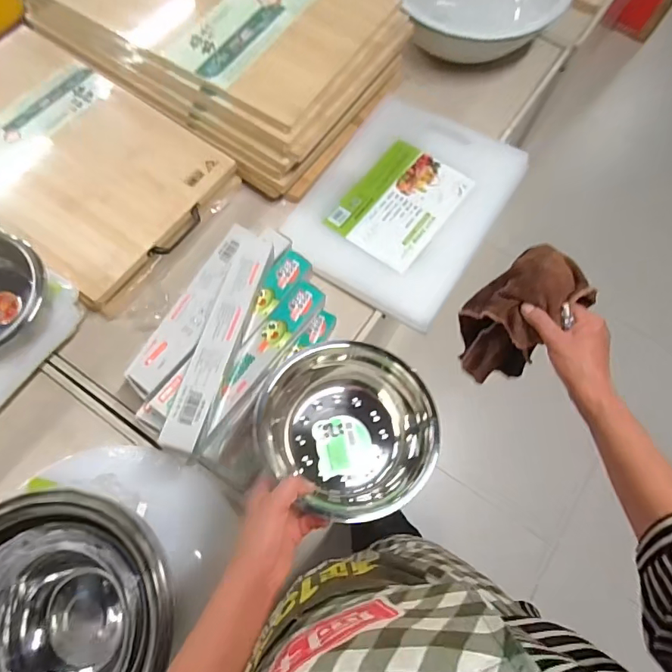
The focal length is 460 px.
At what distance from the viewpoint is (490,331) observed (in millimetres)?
571

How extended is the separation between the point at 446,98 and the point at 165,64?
586 mm

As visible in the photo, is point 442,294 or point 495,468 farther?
point 495,468

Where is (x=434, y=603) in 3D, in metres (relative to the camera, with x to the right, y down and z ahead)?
(0.067, 0.183, 0.315)

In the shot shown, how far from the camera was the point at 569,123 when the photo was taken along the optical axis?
2.02m

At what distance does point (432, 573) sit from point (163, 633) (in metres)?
0.31

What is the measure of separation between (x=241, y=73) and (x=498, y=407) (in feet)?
3.65

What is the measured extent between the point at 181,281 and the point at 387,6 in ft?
2.07

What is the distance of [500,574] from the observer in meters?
1.35

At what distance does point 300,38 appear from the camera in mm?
812

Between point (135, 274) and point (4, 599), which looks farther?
point (135, 274)

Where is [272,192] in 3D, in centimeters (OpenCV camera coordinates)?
(-12.0, -26.8, 86.0)

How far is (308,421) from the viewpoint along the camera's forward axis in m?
0.55

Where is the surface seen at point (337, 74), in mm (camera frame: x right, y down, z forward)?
(3, -454, 798)

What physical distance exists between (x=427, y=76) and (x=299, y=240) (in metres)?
0.49

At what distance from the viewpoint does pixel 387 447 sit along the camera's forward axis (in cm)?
53.8

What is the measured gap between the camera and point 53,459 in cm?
74.0

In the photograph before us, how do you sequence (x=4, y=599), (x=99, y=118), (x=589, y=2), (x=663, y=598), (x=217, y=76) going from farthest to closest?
1. (x=589, y=2)
2. (x=99, y=118)
3. (x=217, y=76)
4. (x=4, y=599)
5. (x=663, y=598)

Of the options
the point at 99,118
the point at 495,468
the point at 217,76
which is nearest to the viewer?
the point at 217,76

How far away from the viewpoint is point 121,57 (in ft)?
2.84

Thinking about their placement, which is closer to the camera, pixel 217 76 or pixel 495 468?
pixel 217 76

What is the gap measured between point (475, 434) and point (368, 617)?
1.19 metres

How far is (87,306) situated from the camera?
77.3 cm
